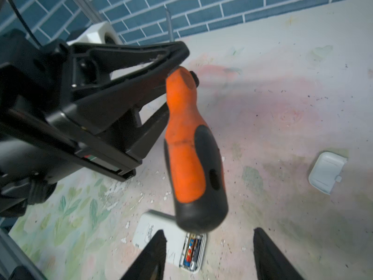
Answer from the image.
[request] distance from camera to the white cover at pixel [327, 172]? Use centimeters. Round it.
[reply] Close to 23 cm.
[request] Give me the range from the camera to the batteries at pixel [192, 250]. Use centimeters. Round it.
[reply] It's about 24 cm away.
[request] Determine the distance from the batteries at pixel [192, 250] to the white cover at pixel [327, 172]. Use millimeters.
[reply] It comes to 226 mm.
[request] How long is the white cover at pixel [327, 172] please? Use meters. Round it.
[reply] I'd say 0.06 m.
